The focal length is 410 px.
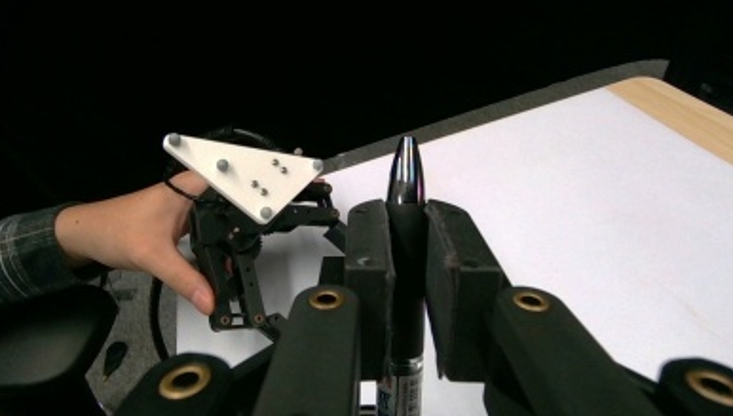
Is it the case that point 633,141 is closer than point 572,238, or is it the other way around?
point 572,238

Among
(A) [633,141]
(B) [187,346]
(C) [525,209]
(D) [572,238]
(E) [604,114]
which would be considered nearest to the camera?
(B) [187,346]

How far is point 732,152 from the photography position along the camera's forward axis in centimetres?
41.1

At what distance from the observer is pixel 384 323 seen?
76 mm

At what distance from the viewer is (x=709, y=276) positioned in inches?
11.82

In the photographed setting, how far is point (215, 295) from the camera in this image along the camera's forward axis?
0.881 ft

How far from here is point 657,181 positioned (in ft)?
1.222

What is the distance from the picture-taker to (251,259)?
28.7 centimetres

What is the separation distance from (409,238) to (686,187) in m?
0.378

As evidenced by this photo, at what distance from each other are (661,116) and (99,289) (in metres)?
0.602

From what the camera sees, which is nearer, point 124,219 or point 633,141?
point 124,219

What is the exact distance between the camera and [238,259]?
28.1 centimetres

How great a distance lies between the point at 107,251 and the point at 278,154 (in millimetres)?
144

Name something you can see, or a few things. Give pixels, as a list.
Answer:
- black marker (403, 261)

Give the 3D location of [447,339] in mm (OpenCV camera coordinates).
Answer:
(15, 24, 77)

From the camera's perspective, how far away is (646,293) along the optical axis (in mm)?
298

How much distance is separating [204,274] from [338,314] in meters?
0.235

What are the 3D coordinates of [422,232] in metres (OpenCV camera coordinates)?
(0.014, 0.006, 0.103)
